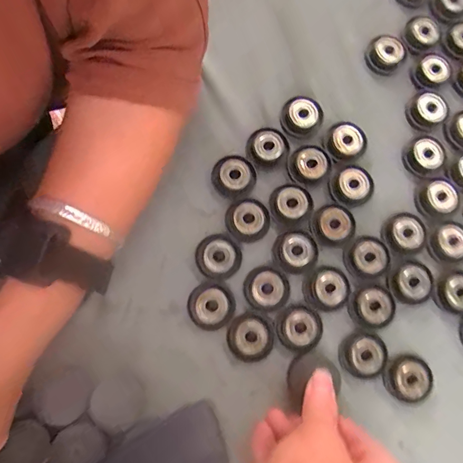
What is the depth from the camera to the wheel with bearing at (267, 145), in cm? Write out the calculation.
Opposite edges: (279, 131), (254, 162)
Actual span parallel to the image plane ≈ 3.0 cm
Span in pixels = sqrt((279 - 254)^2 + (162 - 131)^2) = 40 px
Focal length ≈ 400 px
Depth = focal length * actual span / span in pixels = 400 * 3.0 / 40 = 30.0 cm
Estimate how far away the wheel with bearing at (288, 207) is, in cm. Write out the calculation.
Opposite edges: (269, 205), (313, 205)
Actual span parallel to the image plane ≈ 3.1 cm
Span in pixels = 313 - 269 = 44 px
Depth = focal length * actual span / span in pixels = 400 * 3.1 / 44 = 28.2 cm
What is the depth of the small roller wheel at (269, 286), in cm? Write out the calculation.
Opposite edges: (243, 289), (289, 289)
Actual span parallel to the image plane ≈ 3.3 cm
Span in pixels = 289 - 243 = 46 px
Depth = focal length * actual span / span in pixels = 400 * 3.3 / 46 = 28.7 cm
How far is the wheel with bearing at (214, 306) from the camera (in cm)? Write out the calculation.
Opposite edges: (210, 281), (210, 330)
Actual span parallel to the image plane ≈ 3.4 cm
Span in pixels = 330 - 281 = 49 px
Depth = focal length * actual span / span in pixels = 400 * 3.4 / 49 = 27.8 cm
